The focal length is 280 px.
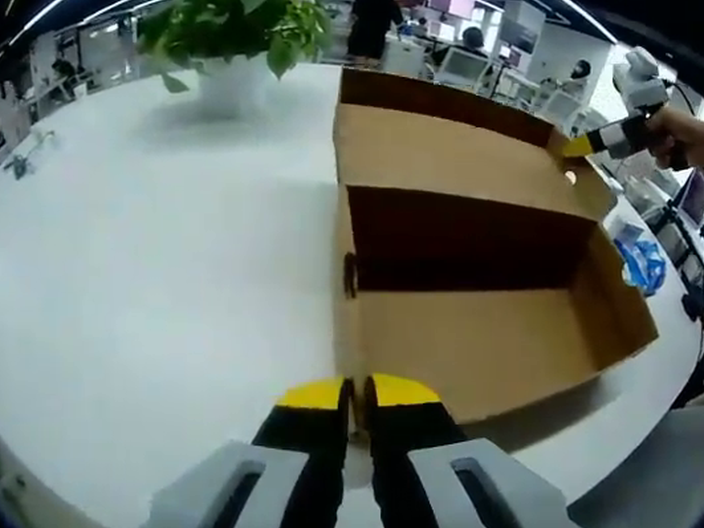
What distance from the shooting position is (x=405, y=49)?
7.321 ft

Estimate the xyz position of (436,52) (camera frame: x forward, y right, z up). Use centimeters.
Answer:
(200.0, 79.1, 198.7)

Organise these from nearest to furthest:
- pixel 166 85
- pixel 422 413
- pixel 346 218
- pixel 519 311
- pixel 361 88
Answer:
pixel 422 413 < pixel 346 218 < pixel 519 311 < pixel 361 88 < pixel 166 85

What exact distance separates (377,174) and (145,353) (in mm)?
231

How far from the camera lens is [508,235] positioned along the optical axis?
0.716 feet

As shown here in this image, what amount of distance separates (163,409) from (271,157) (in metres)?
0.336

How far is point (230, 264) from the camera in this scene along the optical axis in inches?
9.51

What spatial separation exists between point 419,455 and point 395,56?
315.9cm

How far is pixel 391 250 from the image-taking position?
22.3 cm

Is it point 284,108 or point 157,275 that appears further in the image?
point 284,108

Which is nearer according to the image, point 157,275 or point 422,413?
point 422,413

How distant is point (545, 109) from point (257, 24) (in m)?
2.855

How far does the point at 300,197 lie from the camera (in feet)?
1.030

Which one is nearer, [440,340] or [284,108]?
[440,340]

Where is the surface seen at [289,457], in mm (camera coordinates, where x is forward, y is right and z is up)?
(60, -17, -51)

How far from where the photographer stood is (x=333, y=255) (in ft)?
0.869

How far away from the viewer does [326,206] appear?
310mm

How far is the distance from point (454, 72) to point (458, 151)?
2.577 metres

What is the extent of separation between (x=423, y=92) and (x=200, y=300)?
30.8 centimetres

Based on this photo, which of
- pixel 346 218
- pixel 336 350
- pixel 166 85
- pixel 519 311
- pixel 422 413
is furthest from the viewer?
pixel 166 85

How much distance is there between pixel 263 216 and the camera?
0.286 m

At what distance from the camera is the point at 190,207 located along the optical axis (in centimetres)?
28.1

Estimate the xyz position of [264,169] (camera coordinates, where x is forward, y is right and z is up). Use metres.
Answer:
(0.344, -0.117, 0.124)
